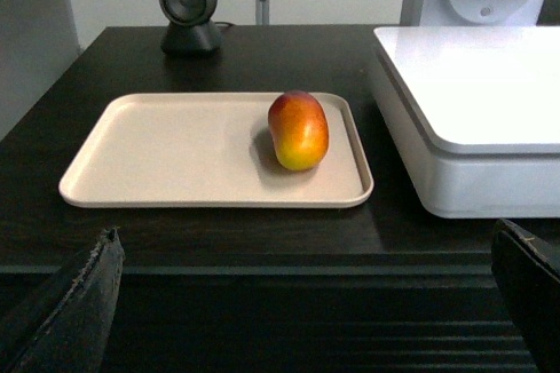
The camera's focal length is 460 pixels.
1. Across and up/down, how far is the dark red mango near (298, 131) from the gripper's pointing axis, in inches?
Right: 1.1 inches / down: 6.2 inches.
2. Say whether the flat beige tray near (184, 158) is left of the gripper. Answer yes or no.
Yes.
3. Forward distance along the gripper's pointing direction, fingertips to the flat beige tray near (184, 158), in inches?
13.3 inches.
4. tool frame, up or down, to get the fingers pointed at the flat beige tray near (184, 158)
Down.
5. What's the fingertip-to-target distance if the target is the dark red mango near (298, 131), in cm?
35.3 centimetres.
